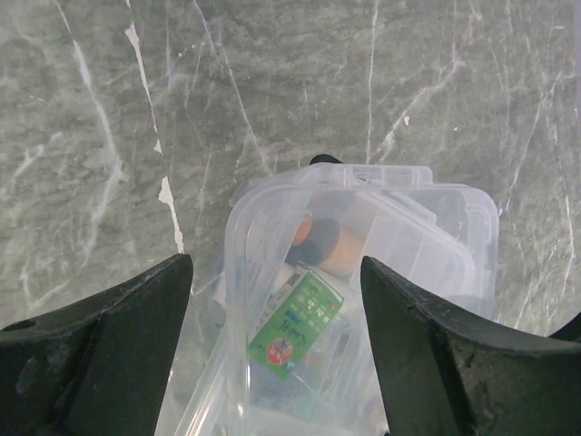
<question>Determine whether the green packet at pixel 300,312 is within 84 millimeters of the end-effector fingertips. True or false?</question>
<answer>True.</answer>
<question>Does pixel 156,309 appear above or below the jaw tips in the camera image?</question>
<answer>Below.</answer>
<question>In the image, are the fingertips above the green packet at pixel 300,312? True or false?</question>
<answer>True.</answer>
